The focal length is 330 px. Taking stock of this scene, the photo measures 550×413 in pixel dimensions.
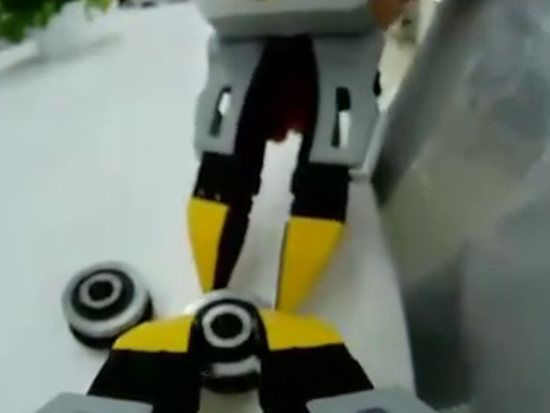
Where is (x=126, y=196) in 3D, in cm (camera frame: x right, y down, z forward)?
(-10.3, -0.6, 22.0)

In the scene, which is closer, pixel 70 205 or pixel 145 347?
pixel 145 347

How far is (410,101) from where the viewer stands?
0.807 feet

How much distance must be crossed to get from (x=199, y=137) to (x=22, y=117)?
13.79 inches

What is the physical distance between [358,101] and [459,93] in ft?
0.421

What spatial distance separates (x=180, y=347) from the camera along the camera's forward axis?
0.293 feet

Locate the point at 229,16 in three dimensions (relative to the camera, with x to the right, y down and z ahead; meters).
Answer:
(-0.016, -0.072, 0.112)

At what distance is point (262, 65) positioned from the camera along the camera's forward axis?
148 mm

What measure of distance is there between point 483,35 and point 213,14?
19.2cm

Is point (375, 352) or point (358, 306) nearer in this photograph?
point (375, 352)

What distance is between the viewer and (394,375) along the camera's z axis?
0.424ft

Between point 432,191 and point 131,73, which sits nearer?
point 432,191

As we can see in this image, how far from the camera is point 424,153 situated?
234 mm

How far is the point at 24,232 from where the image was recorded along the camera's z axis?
18.1 cm

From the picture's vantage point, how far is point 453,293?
17.7 centimetres

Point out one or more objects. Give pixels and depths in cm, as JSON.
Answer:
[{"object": "ringed wheel", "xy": [227, 334], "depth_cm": 12.6}]

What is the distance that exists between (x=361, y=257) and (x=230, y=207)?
8.3cm

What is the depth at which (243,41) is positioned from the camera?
146 mm
